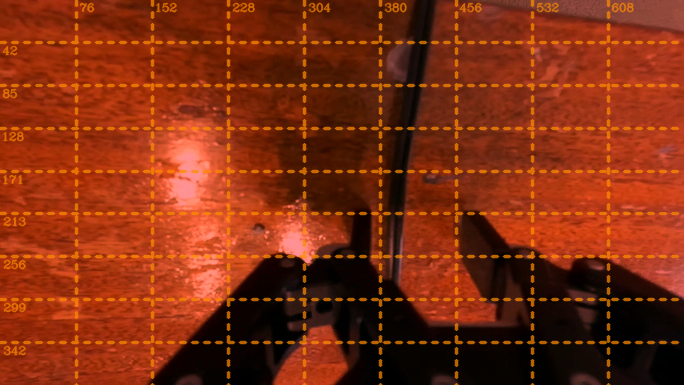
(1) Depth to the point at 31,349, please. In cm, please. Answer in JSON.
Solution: {"answer_cm": 16.7}
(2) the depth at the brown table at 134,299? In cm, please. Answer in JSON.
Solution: {"answer_cm": 16.5}
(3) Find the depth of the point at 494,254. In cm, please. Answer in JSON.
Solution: {"answer_cm": 14.0}
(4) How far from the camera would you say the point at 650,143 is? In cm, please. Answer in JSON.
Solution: {"answer_cm": 17.5}
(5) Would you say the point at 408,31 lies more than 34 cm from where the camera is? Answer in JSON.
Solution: {"answer": false}
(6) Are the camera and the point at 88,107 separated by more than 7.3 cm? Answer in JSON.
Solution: {"answer": true}
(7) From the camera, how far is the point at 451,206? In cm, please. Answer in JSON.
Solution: {"answer_cm": 17.2}
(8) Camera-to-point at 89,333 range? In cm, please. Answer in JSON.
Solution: {"answer_cm": 16.8}
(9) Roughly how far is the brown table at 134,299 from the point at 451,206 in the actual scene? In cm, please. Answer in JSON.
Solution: {"answer_cm": 14.1}
